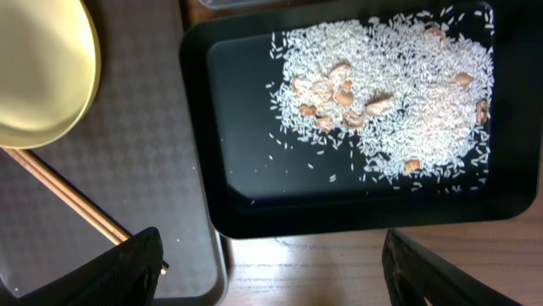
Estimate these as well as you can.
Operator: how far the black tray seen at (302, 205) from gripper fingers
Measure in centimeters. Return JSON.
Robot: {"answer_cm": 18.7}
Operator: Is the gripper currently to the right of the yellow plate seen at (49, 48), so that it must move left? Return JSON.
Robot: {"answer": true}
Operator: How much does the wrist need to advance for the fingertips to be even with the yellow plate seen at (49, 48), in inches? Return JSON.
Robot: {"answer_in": 8.2}
